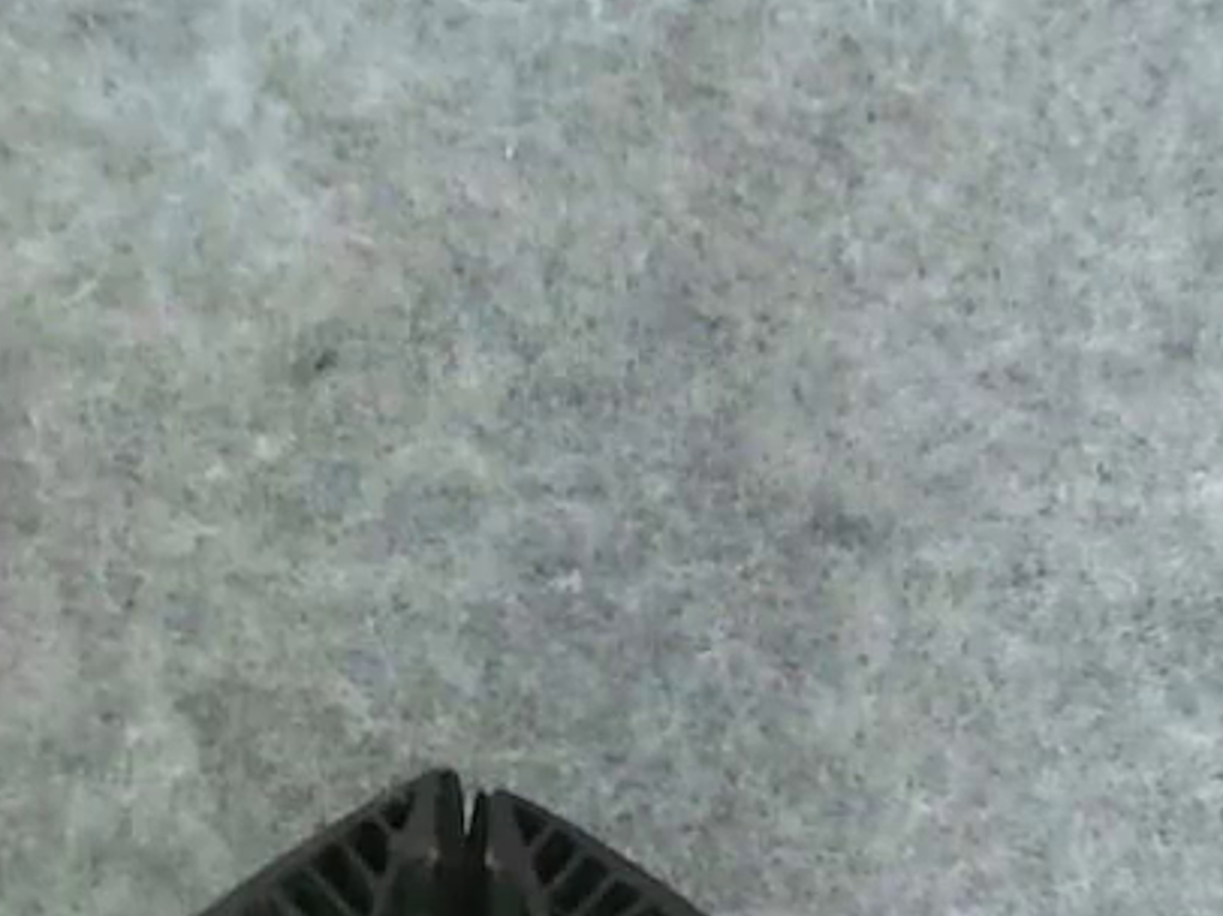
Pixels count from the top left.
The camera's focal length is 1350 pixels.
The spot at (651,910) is 39 mm above the tabletop.
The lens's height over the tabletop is 146 mm.
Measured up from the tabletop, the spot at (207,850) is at 0 mm.
